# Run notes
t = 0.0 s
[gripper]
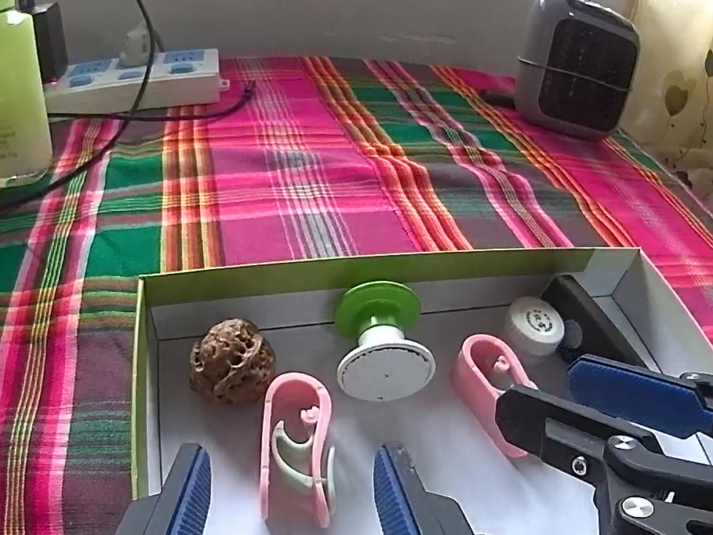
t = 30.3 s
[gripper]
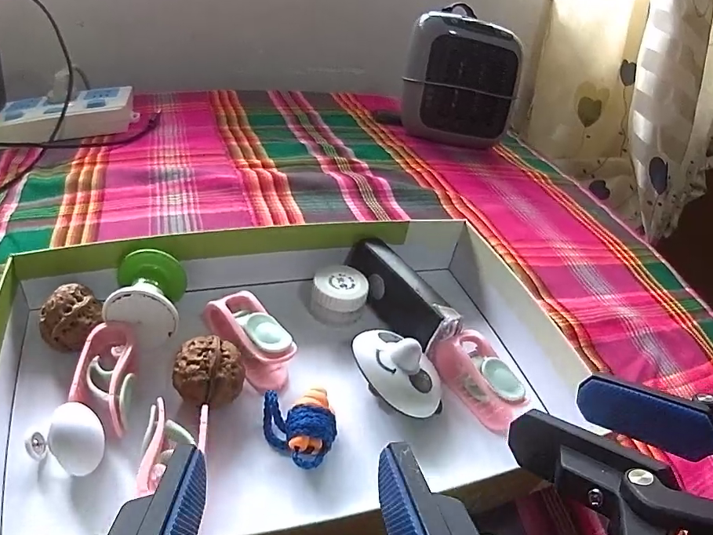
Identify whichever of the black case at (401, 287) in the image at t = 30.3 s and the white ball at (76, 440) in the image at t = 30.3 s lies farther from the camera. The black case
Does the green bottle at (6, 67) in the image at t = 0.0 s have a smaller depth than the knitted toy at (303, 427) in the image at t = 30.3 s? No
